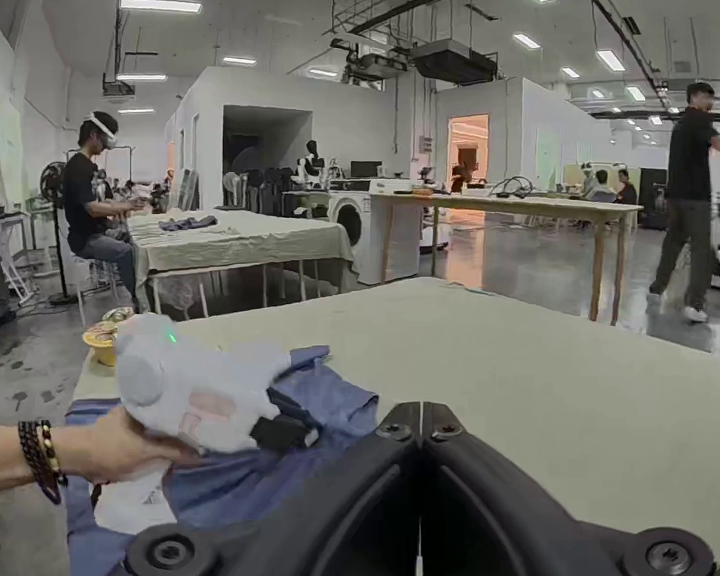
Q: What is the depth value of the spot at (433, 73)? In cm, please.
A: Approximately 635 cm.
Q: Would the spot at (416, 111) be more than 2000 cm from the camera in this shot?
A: no
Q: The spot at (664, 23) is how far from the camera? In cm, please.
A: Its depth is about 437 cm.
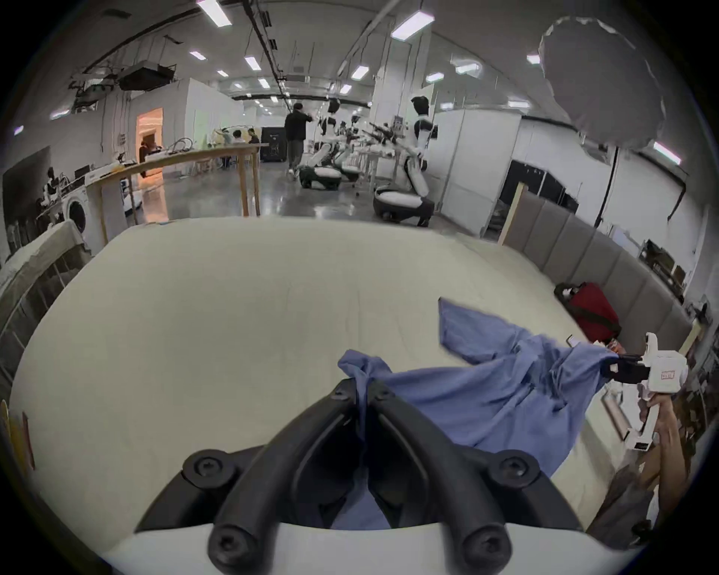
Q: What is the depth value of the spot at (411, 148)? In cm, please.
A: Approximately 183 cm.
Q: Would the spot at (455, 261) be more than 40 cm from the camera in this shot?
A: yes
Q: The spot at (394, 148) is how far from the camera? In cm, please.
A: Its depth is about 202 cm.
